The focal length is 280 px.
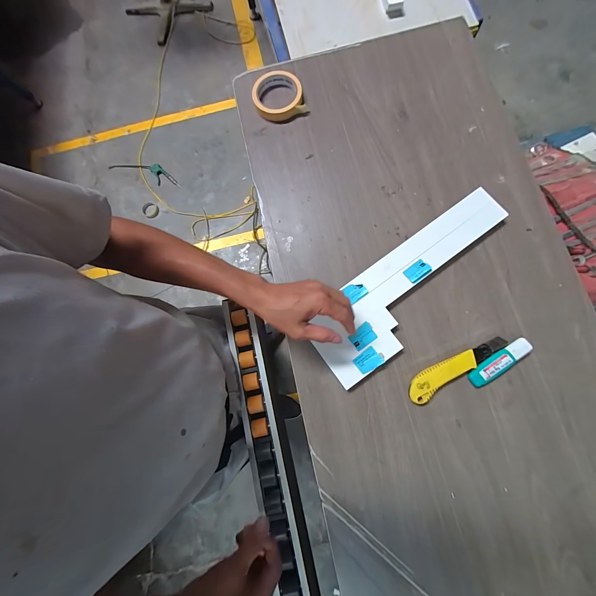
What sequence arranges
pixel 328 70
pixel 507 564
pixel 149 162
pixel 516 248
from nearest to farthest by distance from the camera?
pixel 507 564 → pixel 516 248 → pixel 328 70 → pixel 149 162

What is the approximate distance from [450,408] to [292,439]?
3.080 ft

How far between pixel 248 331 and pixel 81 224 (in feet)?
0.950

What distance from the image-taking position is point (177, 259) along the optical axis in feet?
1.192

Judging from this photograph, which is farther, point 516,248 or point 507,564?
point 516,248

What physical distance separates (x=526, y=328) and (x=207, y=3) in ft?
8.419

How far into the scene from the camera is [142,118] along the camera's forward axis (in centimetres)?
173.7

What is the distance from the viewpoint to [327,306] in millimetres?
365

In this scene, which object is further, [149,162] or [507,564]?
[149,162]

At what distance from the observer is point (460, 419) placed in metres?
0.438

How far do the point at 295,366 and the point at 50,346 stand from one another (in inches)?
12.71

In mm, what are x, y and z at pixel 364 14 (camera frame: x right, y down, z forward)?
(238, -1018, 1012)

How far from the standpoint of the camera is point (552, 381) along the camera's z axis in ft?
1.426

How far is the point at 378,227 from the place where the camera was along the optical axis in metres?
0.514

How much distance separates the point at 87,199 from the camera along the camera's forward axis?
29.0cm

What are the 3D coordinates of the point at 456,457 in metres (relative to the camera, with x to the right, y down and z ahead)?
(0.242, 0.243, 0.429)

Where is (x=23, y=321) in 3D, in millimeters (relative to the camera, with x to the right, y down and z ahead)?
(-184, 16, 189)

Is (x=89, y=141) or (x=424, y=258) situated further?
(x=89, y=141)

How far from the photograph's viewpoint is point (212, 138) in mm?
1643

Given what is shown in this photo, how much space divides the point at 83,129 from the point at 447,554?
8.362ft

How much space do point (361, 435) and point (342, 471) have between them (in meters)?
0.062

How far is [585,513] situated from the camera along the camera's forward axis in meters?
0.397

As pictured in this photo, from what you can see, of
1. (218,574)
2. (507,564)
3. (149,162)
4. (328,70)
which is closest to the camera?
(218,574)
